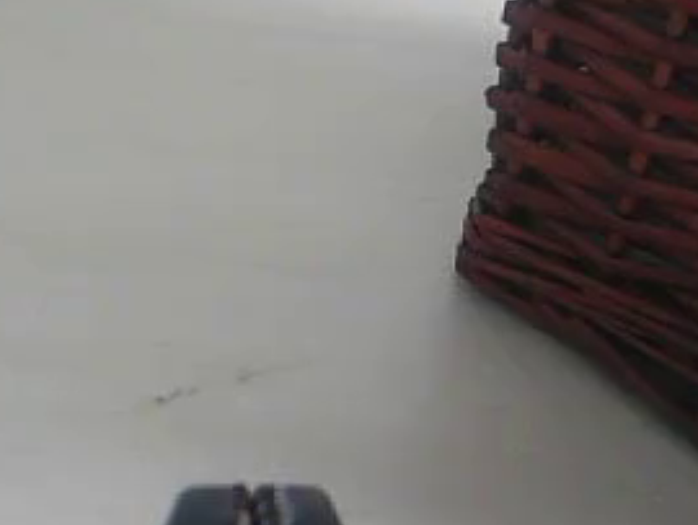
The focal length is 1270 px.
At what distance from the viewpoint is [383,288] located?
407 mm

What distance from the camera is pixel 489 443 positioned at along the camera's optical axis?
0.341 metres

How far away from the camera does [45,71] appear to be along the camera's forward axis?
1.619 feet

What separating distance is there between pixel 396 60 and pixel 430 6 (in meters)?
0.061

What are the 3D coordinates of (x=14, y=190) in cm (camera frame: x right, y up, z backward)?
(-11.4, 2.5, -42.4)

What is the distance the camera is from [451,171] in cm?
47.5

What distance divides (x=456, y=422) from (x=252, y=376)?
0.057 m

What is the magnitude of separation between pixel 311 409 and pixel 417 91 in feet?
0.709

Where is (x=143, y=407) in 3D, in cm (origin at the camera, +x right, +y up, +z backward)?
(-5.4, -3.8, -33.2)

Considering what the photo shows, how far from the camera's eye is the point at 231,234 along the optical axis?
16.49 inches

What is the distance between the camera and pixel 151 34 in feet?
1.761

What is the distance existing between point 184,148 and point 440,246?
102mm

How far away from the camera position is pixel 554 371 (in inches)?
14.65

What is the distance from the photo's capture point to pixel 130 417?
1.077 feet

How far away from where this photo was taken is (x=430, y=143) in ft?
1.609

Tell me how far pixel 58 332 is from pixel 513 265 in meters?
0.132

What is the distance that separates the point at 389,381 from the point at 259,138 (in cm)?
14.8

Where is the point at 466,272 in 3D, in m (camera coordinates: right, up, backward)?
(0.035, -0.003, -0.389)
